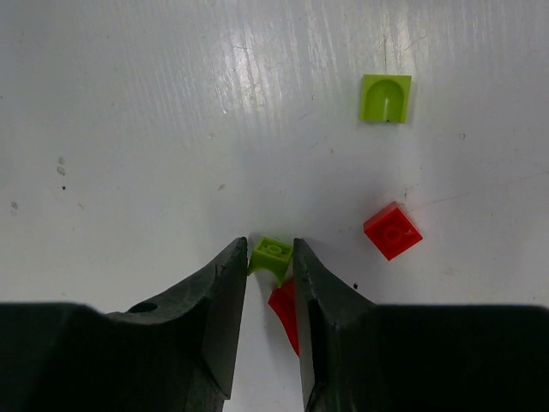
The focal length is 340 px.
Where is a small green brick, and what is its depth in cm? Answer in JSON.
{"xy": [273, 254], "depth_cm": 14.5}
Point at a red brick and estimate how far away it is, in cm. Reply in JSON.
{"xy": [283, 307], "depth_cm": 15.1}
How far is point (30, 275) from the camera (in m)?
0.189
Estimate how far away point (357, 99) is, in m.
0.128
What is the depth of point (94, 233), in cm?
17.1
